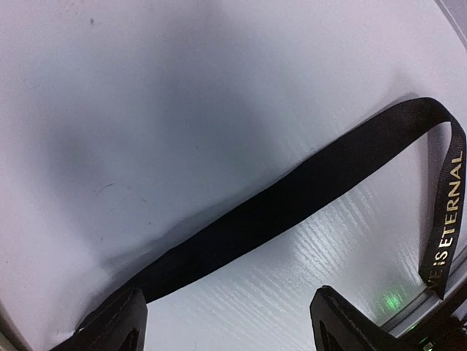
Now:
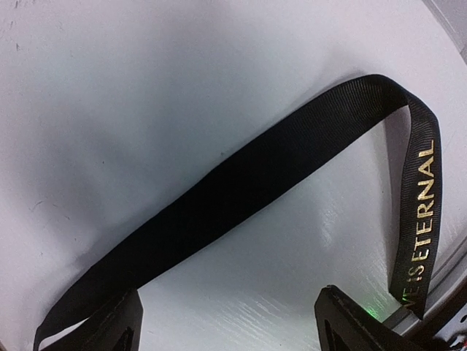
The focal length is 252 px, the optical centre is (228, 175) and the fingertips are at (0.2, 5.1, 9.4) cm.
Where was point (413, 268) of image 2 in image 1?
[439, 253]
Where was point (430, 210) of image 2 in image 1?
[456, 205]
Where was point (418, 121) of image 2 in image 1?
[453, 135]
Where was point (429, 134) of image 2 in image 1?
[459, 146]
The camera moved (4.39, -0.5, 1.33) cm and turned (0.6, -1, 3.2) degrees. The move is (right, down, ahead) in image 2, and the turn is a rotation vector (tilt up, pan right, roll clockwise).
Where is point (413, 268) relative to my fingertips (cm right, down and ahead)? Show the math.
Same point in image 1: (439, 253)
Lens distortion: too large to triangulate
Depth by eye ≈ 10.0 cm
Right of the camera ≈ 9.6 cm
Down from the camera ≈ 4.8 cm
From the fingertips = (right, down, depth) - fingertips = (9.6, 4.8, 10.0) - (0.2, 5.1, 9.4) = (9.4, -0.3, 0.6) cm
Between the fingers? no
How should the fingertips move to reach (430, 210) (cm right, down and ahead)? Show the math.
Same point in image 1: (456, 205)
Lens distortion: too large to triangulate
Depth by eye ≈ 9.2 cm
Right of the camera ≈ 9.6 cm
Down from the camera ≈ 1.6 cm
From the fingertips = (right, down, depth) - fingertips = (9.6, 1.6, 9.2) - (0.2, 5.1, 9.4) = (9.4, -3.5, -0.2) cm
Between the fingers? no
